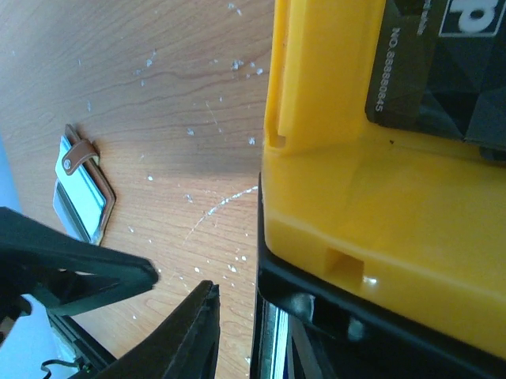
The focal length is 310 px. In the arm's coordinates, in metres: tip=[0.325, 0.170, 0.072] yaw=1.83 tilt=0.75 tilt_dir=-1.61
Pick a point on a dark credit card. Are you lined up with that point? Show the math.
Dark credit card: pixel (438, 84)
Where the gripper would land if lowered vertically: (348, 231)
Offset right in the picture: about 0.030 m
Offset up in the picture: about 0.061 m
Picture right, in the arm's axes = (cos(yaw), sin(yaw)) = (cos(1.83), sin(1.83)) = (-0.256, 0.967)
Picture up, in the arm's axes = (-sin(yaw), cos(yaw)) = (-0.967, -0.256)
Move = offset right * picture right + offset up * picture up = 0.030 * (-0.256, 0.967) + 0.061 * (-0.967, -0.256) = (-0.067, 0.013) m
Goal = tip + move = (0.325, 0.170) + (-0.067, 0.013) = (0.258, 0.183) m
Distance to move = sqrt((-0.067)^2 + 0.013^2) = 0.068 m
Lined up (within 0.02 m)? 0.068 >= 0.02, so no
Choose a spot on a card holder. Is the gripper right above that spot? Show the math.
Card holder: pixel (83, 199)
Where the gripper would land if lowered vertically: (348, 231)
Offset right in the picture: about -0.284 m
Offset up in the picture: about -0.041 m, after correcting for the viewing angle (in raw pixels, the point is above the landing spot)
Picture right, in the arm's axes = (cos(yaw), sin(yaw)) = (cos(1.83), sin(1.83)) = (-0.256, 0.967)
Picture up, in the arm's axes = (-sin(yaw), cos(yaw)) = (-0.967, -0.256)
Move = offset right * picture right + offset up * picture up = -0.284 * (-0.256, 0.967) + (-0.041) * (-0.967, -0.256) = (0.112, -0.264) m
Goal = tip + move = (0.325, 0.170) + (0.112, -0.264) = (0.437, -0.094) m
Distance to move = sqrt(0.112^2 + (-0.264)^2) = 0.287 m
Lined up (within 0.02 m)? 0.287 >= 0.02, so no
